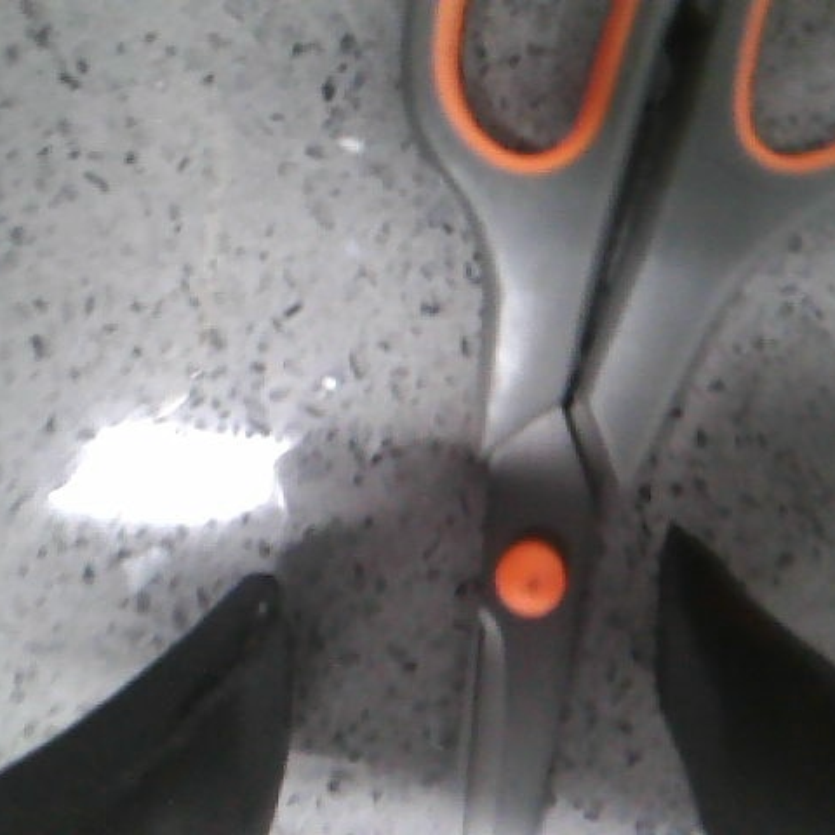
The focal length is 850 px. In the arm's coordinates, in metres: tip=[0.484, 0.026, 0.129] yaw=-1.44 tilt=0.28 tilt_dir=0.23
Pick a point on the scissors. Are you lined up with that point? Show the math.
Scissors: pixel (625, 230)
Going straight down, the gripper lands at: (486, 608)
Error right in the image ≈ 0.021 m
Error up in the image ≈ 0.054 m
Image right, in the arm's axes = (cos(yaw), sin(yaw)) = (cos(-1.44), sin(-1.44)) = (0.130, -0.991)
Image up, in the arm's axes = (-sin(yaw), cos(yaw)) = (0.991, 0.130)
Move = error right × image right + error up × image up = 0.021 × (0.130, -0.991) + 0.054 × (0.991, 0.130) = (0.056, -0.014) m
Goal = tip + move = (0.484, 0.026) + (0.056, -0.014) = (0.540, 0.012) m
Distance to move = √(0.056² + (-0.014)²) = 0.058 m
Lined up (within 0.02 m)? 0.058 ≥ 0.02, so no
